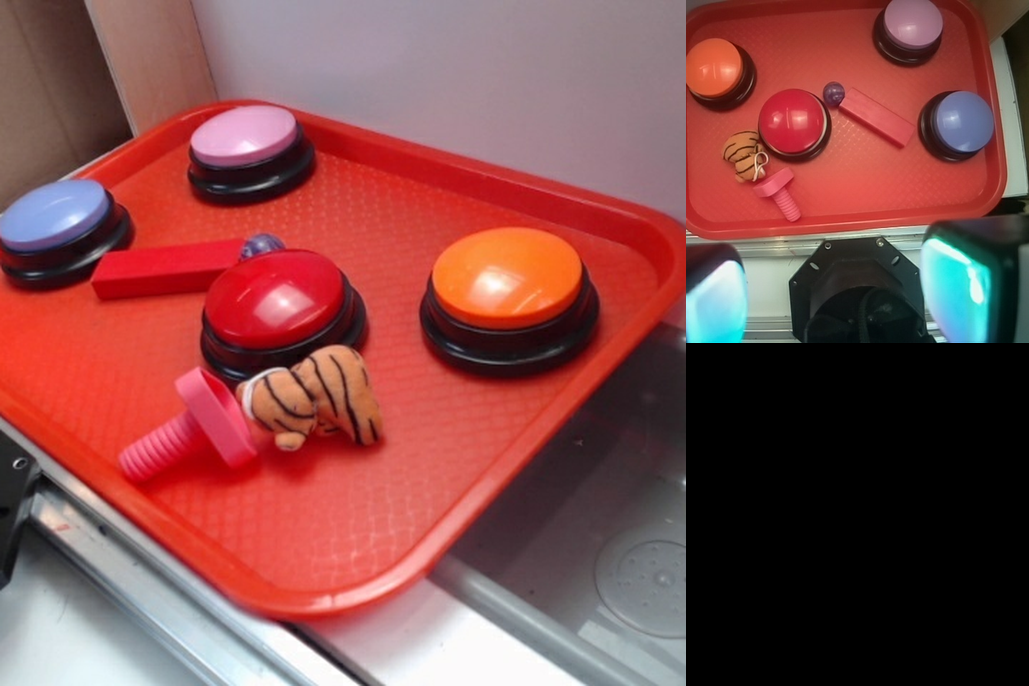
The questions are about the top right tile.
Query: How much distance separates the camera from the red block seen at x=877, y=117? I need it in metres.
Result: 0.276
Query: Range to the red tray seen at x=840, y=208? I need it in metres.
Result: 0.284
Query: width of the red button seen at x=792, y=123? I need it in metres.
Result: 0.081
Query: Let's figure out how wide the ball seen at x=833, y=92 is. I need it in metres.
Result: 0.024
